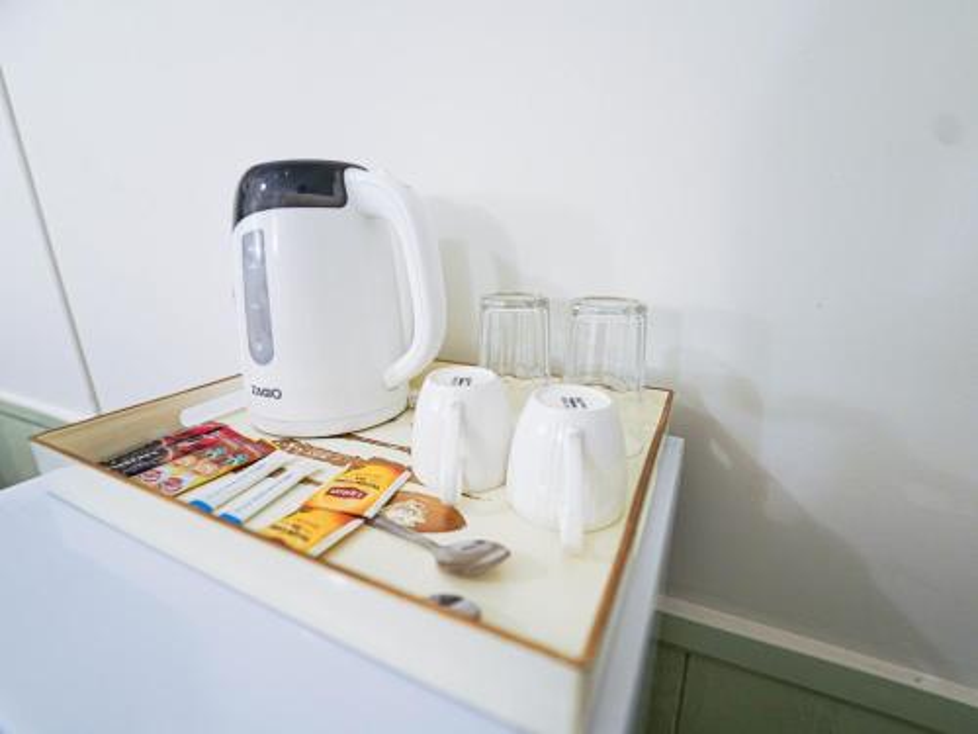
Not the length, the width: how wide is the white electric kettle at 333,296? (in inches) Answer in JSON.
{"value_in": 8.4}
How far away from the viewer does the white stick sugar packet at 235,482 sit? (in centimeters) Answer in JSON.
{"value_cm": 35.1}
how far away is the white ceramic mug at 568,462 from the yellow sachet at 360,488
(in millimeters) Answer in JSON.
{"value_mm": 143}
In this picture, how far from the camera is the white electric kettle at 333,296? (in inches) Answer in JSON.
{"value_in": 15.9}
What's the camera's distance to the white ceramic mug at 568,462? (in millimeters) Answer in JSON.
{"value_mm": 277}
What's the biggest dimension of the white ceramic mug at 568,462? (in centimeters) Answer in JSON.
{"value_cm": 9.3}
